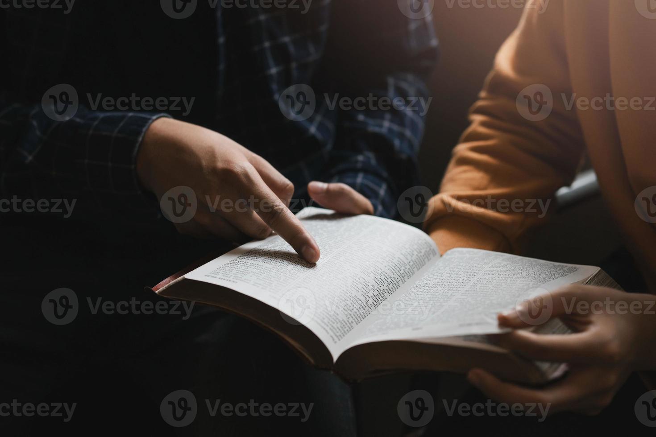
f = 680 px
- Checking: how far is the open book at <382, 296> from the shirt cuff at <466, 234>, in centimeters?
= 13.9
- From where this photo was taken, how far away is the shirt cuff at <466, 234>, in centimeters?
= 58.9
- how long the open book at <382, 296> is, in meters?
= 0.308
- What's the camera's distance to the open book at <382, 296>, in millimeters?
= 484
